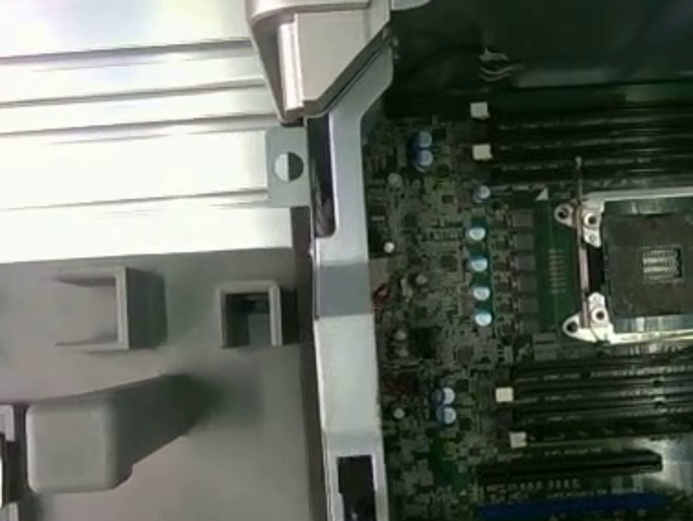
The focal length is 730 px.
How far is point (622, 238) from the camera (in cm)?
35.8
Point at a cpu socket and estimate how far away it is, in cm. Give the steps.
Position in the image: (660, 277)
Opposite edges: (649, 191), (659, 338)
Span in the image = sqrt((659 - 649)^2 + (338 - 191)^2) = 147 px
Actual span ≈ 7.3 cm
Distance = focal length * actual span / span in the image = 730 * 7.3 / 147 = 36.3 cm
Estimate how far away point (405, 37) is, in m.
0.286
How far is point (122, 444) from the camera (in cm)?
23.5
